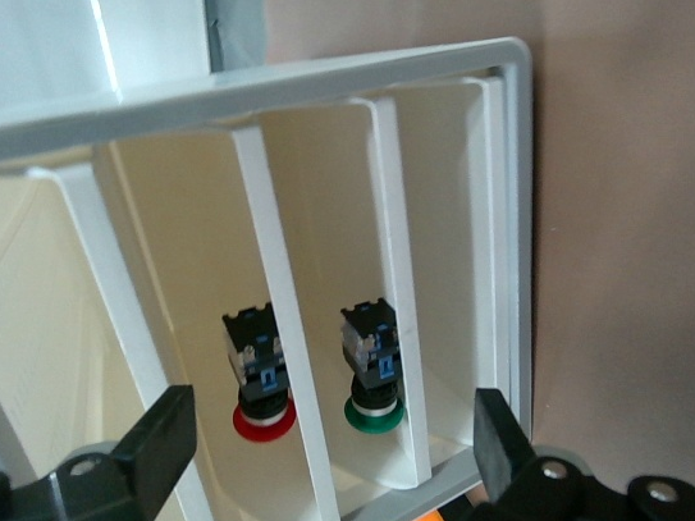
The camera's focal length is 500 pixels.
**Gripper yanks the red-capped button at (261, 408) sideways, camera view: which way does it go, right or left?**
Right.

**If a visual-servo error is the green-capped button at (374, 403)'s pixel position minus the red-capped button at (261, 408)'s, does the x part of that error point left or right?**
Right.

